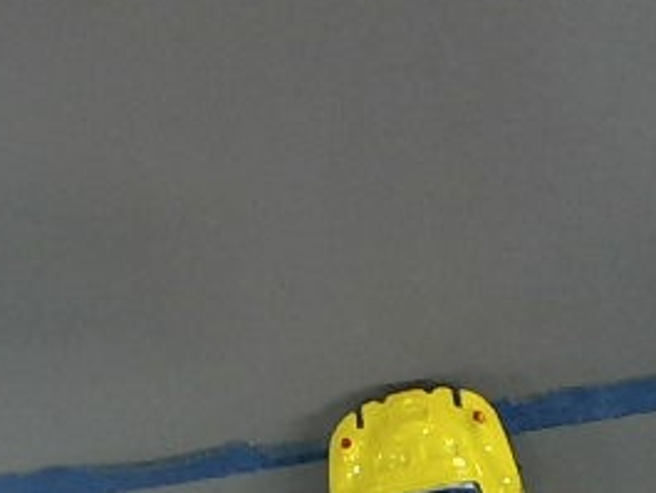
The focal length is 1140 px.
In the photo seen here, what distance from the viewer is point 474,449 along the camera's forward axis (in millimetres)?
275

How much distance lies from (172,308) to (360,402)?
2.11 inches

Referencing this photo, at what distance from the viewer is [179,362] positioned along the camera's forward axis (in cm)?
29.5

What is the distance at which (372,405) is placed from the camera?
0.29 meters

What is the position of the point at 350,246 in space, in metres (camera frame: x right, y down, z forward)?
(0.006, 0.000, 0.287)

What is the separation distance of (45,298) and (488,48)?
128 millimetres

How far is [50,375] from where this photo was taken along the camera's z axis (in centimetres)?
29.7

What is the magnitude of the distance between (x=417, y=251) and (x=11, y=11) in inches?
4.57

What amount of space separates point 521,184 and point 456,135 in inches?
0.79

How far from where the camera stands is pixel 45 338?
0.967 feet

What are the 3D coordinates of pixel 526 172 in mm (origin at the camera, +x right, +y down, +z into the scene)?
(49, -18, 282)

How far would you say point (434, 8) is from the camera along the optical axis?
0.895ft

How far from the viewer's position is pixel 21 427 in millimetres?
300

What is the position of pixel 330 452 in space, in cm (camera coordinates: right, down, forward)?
(0.1, 5.0, 28.7)

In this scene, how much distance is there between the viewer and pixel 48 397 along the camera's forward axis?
299 millimetres

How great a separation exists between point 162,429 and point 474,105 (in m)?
0.12

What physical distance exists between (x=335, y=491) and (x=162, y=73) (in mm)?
110

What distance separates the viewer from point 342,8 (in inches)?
10.77
